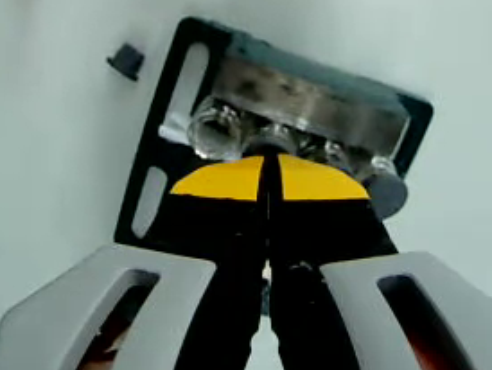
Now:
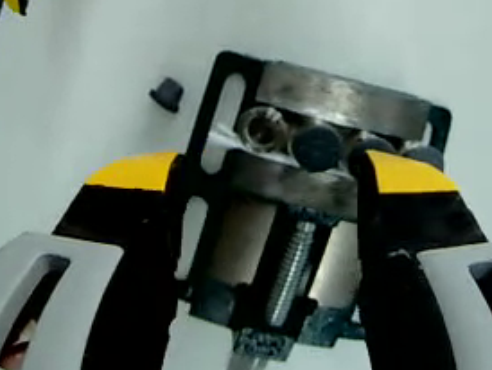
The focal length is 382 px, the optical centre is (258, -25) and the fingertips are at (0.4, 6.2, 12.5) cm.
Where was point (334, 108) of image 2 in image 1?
[298, 112]
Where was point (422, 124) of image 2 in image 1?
[396, 137]
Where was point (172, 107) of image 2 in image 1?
[132, 75]
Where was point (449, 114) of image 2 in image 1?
[431, 109]
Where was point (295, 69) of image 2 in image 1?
[259, 63]
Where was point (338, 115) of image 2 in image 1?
[301, 120]
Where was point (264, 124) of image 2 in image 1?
[218, 125]
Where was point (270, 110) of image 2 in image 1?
[225, 110]
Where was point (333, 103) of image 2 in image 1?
[297, 106]
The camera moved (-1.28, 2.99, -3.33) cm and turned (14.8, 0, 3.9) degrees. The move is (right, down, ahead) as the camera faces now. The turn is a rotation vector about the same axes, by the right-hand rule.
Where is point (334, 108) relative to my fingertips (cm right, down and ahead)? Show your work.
In image 1: (298, 112)
Lens distortion: small
Without the rotation = (298, 112) rotated by (-14.8, 0, -3.9) degrees = (318, 234)
Disparity in y = 234 - 108 = 126 px
Pixels from centre = 234 - (-25) = 259 px
Depth = (focal length * move down - pixels from centre * move ahead) / disparity = (382 * 2.99 - 259 * (-3.33)) / 126 = (1142.18 - (-862.47)) / 126 = 2004.65 / 126 = 15.9 cm
Right of the camera: about 3.4 cm
Down from the camera: about 5.9 cm
From the fingertips = (right, down, depth) - fingertips = (3.4, 5.9, 15.9) - (0.4, 6.2, 12.5) = (3.0, -0.3, 3.4) cm
If I closed now, would that point be between the fingertips? no
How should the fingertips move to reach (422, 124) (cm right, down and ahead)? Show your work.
In image 1: (396, 137)
Lens distortion: large, but it mostly cancels out here
Without the rotation = (396, 137) rotated by (-14.8, 0, -3.9) degrees = (434, 259)
Disparity in y = 259 - 124 = 135 px
Pixels from centre = 259 - (-25) = 284 px
Depth = (focal length * move down - pixels from centre * move ahead) / disparity = (382 * 2.99 - 284 * (-3.33)) / 135 = (1142.18 - (-945.72)) / 135 = 2087.9 / 135 = 15.5 cm
Right of the camera: about 7.6 cm
Down from the camera: about 6.9 cm
From the fingertips = (right, down, depth) - fingertips = (7.6, 6.9, 15.5) - (0.4, 6.2, 12.5) = (7.2, 0.7, 3.0) cm
If I closed now, would that point be between the fingertips? no
